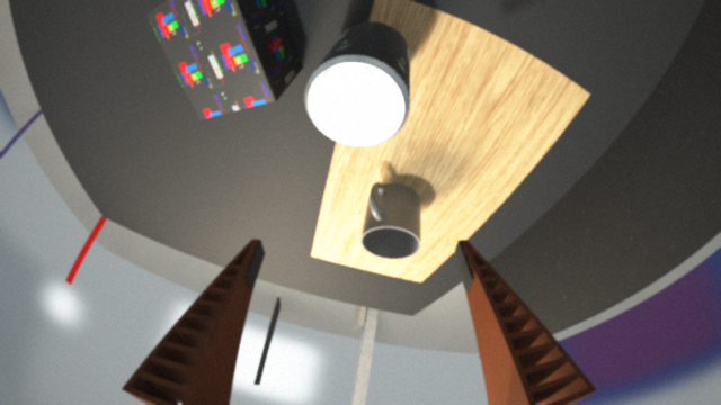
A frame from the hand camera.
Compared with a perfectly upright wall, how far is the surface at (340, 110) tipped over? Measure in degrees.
Approx. 90°.

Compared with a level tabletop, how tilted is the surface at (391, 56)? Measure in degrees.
Approx. 90°.

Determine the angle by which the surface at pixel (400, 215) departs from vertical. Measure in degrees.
Approx. 0°.

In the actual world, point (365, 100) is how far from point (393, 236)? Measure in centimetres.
Approx. 27.6 centimetres.

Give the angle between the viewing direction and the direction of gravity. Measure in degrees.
Approx. 50°.

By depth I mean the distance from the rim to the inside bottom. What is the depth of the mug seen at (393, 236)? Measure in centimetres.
Approx. 7.3 centimetres.

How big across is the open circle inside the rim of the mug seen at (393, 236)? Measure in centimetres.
Approx. 7.6 centimetres.

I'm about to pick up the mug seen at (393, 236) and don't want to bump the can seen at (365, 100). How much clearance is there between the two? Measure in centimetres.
Approx. 11.6 centimetres.

